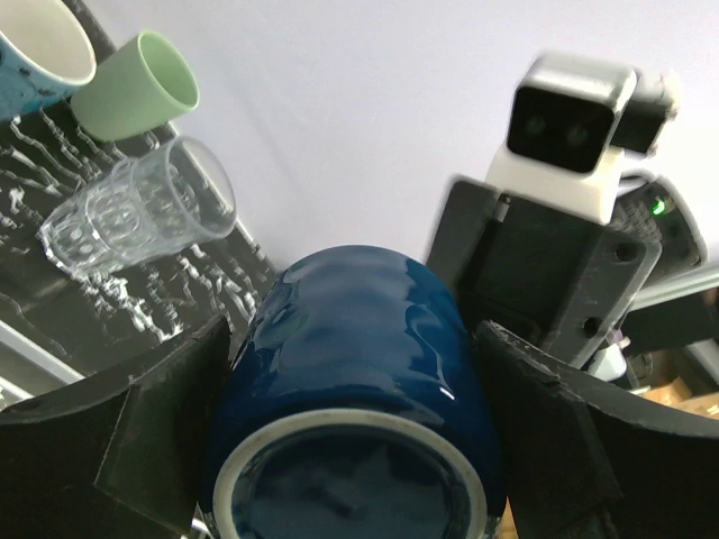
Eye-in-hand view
> To put the light blue mug @ (46, 49) on the opposite side of the dark navy mug @ (353, 429) in the camera's view, should it be moved left or right?
right
> Which would be the incorrect pick if the instruction was 'take the one on the right in this view', the dark navy mug @ (353, 429) or the light blue mug @ (46, 49)?
the light blue mug
> If air were blown at the green tumbler @ (143, 87) from the outside inward toward the photo's middle, which way would the green tumbler @ (143, 87) be pushed, left or right?
right
> Reading the picture as a north-up map, is the dark navy mug @ (353, 429) further south than the green tumbler @ (143, 87)?
yes
